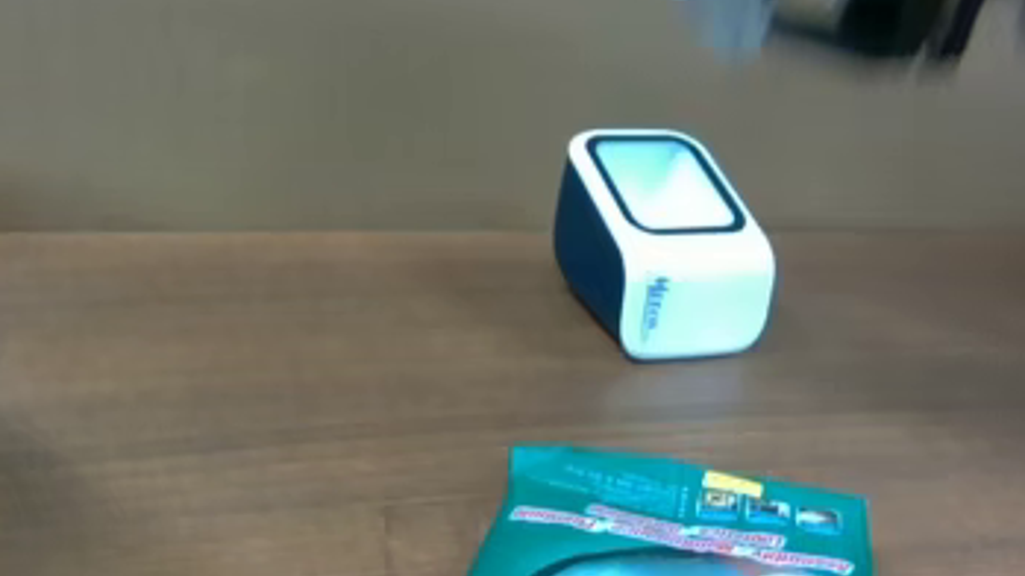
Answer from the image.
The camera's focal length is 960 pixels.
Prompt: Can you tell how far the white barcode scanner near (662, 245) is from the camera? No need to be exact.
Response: 0.48 m.

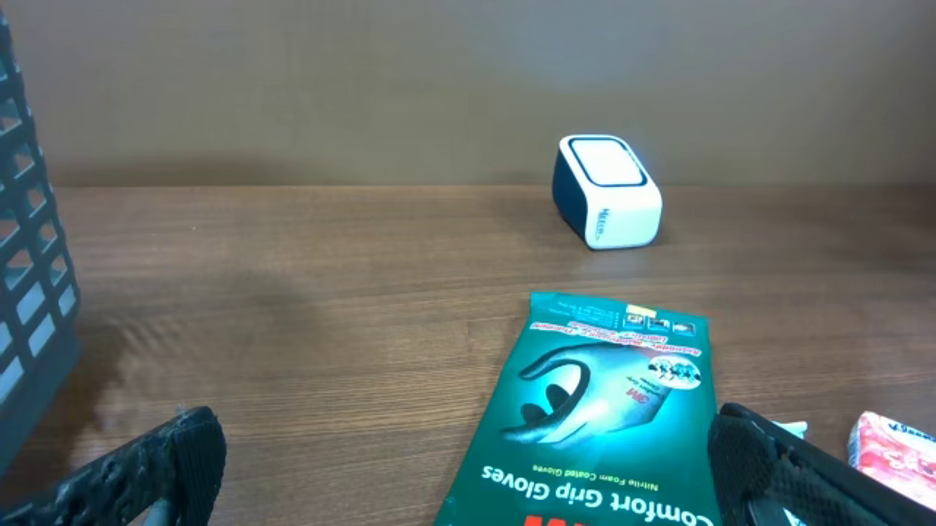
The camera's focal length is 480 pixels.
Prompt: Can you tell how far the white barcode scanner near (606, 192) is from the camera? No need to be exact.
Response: 0.48 m.

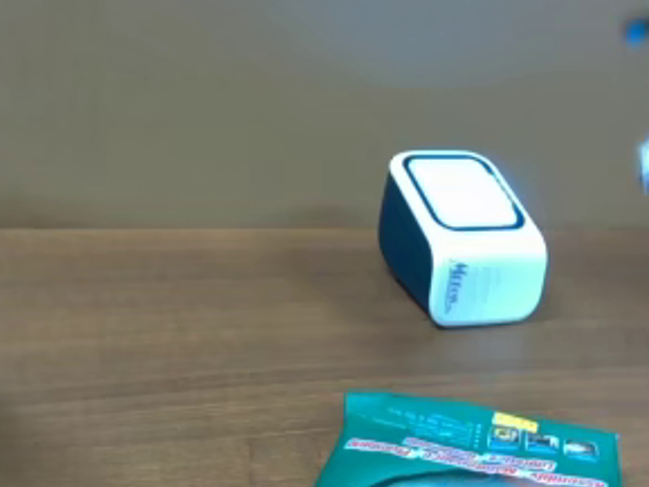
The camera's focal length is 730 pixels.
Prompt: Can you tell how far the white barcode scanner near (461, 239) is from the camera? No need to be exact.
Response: 0.48 m.

